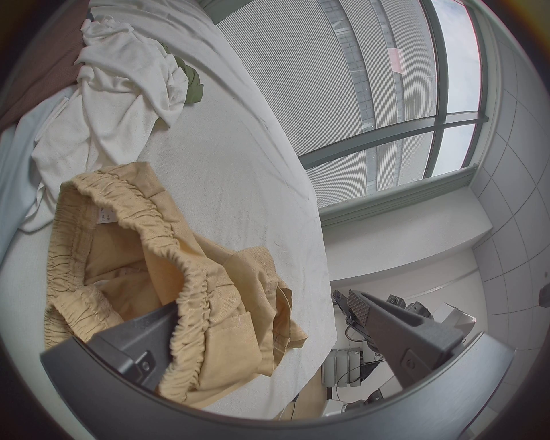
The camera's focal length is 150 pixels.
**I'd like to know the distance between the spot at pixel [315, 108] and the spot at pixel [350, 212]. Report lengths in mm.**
Around 1290 millimeters.

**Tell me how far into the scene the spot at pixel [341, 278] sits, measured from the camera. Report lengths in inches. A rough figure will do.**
Around 69 inches.

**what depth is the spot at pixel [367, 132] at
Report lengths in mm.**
Around 1132 millimeters.

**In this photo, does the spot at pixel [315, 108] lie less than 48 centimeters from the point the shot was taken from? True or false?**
False.

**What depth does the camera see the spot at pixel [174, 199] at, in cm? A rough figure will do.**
Around 17 centimeters.

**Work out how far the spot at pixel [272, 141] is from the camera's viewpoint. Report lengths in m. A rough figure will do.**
Around 0.63 meters.

